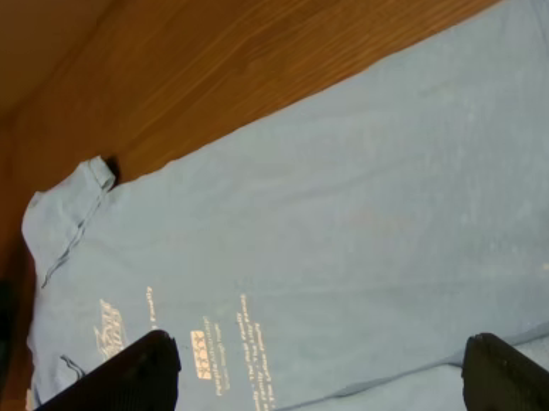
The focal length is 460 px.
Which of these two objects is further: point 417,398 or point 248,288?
point 248,288

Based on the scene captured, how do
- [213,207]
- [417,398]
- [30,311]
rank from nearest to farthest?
1. [417,398]
2. [213,207]
3. [30,311]

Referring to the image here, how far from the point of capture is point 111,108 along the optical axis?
510 mm

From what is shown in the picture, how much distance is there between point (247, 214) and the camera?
37.1 cm

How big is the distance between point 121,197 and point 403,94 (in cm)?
31.6

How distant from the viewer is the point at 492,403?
78mm

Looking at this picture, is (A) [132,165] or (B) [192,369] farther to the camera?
(A) [132,165]

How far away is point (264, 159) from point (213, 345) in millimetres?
160

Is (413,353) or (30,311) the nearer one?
(413,353)

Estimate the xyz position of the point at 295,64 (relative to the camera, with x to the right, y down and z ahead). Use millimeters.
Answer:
(17, -107, 344)

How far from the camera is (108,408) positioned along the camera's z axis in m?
0.07

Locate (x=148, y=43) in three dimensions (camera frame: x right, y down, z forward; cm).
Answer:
(-12.5, -16.3, 46.9)

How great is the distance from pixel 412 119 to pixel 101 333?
39.6 centimetres

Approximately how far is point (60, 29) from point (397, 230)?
453 millimetres

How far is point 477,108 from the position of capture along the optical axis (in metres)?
0.25

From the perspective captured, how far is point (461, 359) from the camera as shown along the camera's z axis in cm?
25.6

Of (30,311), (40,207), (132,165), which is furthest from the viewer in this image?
(30,311)

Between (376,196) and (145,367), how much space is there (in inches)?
9.20

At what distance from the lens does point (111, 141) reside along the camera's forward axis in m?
0.51

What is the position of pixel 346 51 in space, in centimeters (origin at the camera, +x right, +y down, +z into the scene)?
(5.1, -10.8, 31.5)

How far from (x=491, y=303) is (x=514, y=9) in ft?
0.54

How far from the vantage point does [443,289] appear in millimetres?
264

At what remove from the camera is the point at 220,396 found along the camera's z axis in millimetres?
385
